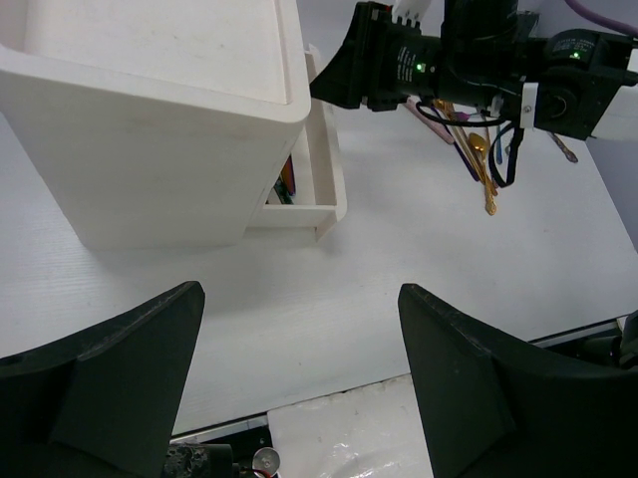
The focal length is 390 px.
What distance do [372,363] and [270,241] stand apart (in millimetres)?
201

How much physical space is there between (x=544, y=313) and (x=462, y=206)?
0.696 feet

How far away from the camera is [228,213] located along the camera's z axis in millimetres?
389

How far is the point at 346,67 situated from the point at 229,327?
1.020ft

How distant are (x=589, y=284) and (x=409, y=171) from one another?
37.7cm

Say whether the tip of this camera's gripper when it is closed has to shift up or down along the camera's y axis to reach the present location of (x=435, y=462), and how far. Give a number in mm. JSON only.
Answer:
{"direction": "down", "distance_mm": 44}

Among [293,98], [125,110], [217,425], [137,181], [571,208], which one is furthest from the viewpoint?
[571,208]

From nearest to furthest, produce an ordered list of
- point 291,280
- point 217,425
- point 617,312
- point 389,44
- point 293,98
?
point 293,98 < point 389,44 < point 217,425 < point 291,280 < point 617,312

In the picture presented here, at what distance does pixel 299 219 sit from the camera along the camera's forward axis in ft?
1.576

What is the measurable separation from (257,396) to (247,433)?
0.038m

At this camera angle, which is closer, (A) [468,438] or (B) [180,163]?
(A) [468,438]

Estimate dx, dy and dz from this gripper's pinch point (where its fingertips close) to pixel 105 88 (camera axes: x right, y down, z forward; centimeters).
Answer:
(-11.0, -10.3, 6.2)

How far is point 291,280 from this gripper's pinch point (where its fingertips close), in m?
0.344

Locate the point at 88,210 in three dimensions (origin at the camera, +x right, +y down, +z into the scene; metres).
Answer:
(-0.202, -0.031, 0.343)

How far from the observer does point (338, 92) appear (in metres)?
0.422

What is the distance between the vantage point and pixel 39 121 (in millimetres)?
228

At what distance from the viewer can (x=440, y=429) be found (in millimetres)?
104

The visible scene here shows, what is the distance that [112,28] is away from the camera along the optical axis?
0.832ft

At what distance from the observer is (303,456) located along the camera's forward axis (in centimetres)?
42.4

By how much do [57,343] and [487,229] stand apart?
0.642m

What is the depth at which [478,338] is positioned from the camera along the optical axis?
8.9 centimetres

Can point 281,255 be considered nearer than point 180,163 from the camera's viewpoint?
No

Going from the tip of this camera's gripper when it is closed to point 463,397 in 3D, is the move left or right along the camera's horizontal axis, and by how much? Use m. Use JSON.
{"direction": "right", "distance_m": 0.039}

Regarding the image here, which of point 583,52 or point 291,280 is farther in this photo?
point 291,280

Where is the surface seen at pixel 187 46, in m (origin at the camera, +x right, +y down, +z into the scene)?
(-0.089, -0.139, 0.270)

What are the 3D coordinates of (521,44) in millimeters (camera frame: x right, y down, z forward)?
(163, -159, 305)

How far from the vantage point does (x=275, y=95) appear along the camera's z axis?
281 millimetres
